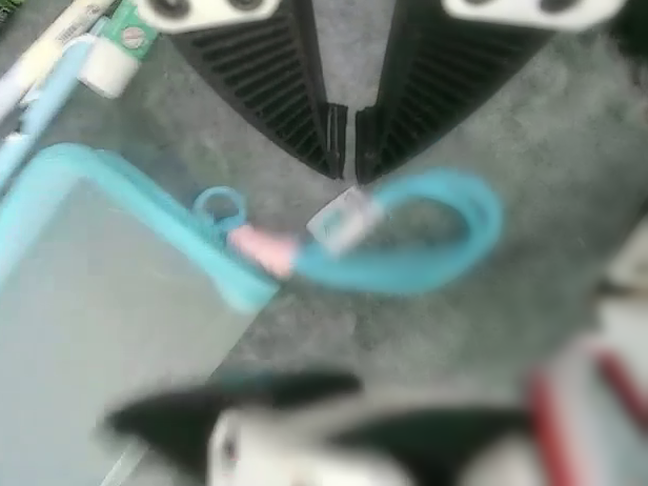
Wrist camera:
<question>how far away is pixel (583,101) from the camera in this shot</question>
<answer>21.0 cm.</answer>
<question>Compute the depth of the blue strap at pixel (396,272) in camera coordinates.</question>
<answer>21.6 cm.</answer>
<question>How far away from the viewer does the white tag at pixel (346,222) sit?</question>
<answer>21.8 cm.</answer>
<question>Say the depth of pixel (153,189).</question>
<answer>22.6 cm.</answer>
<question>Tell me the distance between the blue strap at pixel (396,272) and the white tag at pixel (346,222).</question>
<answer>3.2 cm.</answer>
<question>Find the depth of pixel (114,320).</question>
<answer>22.8 cm.</answer>
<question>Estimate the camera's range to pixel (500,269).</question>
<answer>21.2 cm.</answer>
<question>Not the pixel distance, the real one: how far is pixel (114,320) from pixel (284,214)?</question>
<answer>9.7 cm.</answer>
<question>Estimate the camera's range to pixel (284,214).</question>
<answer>22.1 cm.</answer>
